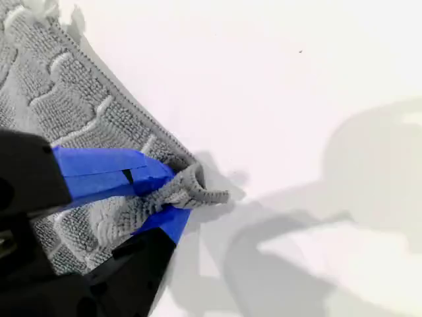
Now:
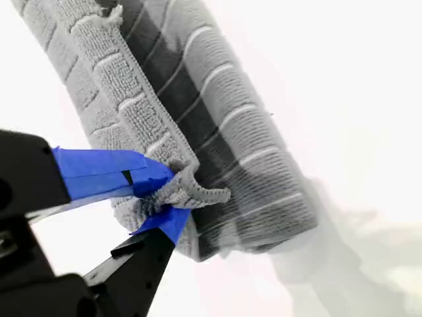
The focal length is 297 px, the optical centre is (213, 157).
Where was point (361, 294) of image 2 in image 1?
out of view
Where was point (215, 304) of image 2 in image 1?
out of view
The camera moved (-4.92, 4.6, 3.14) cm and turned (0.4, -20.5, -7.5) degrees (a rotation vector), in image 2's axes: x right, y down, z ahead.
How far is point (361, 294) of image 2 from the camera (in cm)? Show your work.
Same point in image 1: out of view, so can't triangulate
Depth ≈ 14.8 cm
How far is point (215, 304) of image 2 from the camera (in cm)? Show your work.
Same point in image 1: out of view, so can't triangulate
Depth ≈ 20.2 cm
